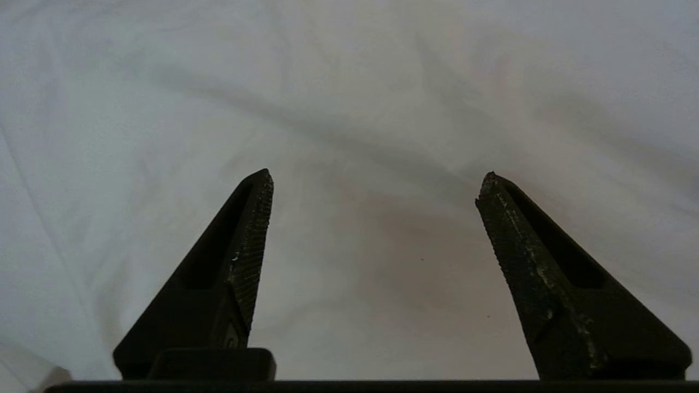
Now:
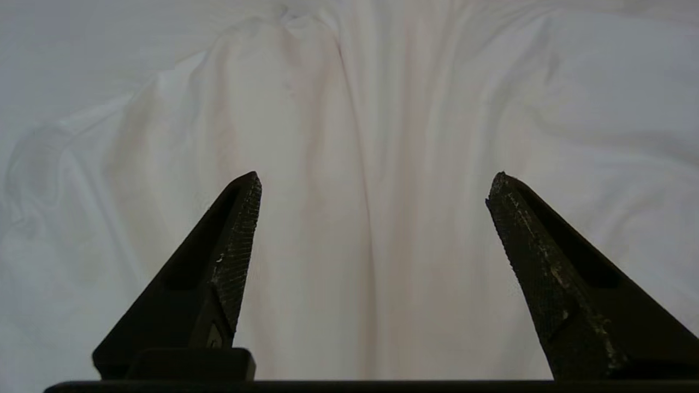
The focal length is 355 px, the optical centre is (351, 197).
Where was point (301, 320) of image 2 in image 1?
[392, 284]
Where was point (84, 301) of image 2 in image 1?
[68, 254]
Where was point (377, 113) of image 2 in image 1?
out of view
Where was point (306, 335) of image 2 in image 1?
[400, 306]
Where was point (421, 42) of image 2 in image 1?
out of view
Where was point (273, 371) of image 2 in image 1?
[352, 354]
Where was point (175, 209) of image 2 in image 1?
[168, 107]
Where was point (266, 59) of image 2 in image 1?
out of view
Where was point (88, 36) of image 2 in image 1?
out of view
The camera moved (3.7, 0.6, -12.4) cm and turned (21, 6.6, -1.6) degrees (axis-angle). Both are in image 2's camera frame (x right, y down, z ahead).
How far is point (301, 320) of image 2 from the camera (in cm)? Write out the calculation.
Same point in image 1: (392, 284)
Lens distortion: small
With the camera's turn undone = (392, 284) rotated by (-21, -6.6, 1.6) degrees = (349, 443)
Shift in y = 443 - 320 = 123 px
Pixels from centre = 443 - 197 = 246 px
Depth = (focal length * move down - pixels from centre * move ahead) / shift = (355 * 0.6 - 246 * (-12.4)) / 123 = (213 - (-3050.4)) / 123 = 3263.4 / 123 = 26.5 cm
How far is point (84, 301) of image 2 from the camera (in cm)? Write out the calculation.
Same point in image 1: (68, 254)
Lens distortion: small
With the camera's turn undone = (68, 254) rotated by (-21, -6.6, 1.6) degrees = (-61, 409)
Shift in x = -61 - 84 = -145 px
Pixels from centre = -61 - 351 = -412 px
Depth = (focal length * move right - pixels from centre * move ahead) / shift = (355 * 3.7 - (-412) * (-12.4)) / (-145) = (1313.5 - 5108.8) / (-145) = -3795.3 / (-145) = 26.2 cm
